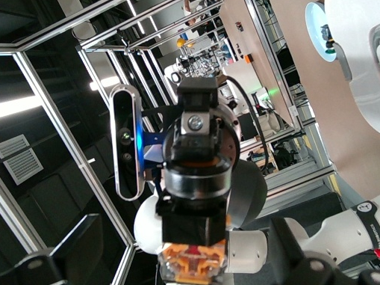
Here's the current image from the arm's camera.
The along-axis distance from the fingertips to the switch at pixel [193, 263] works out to 5 in.
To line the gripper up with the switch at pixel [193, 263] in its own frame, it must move 4 in down.
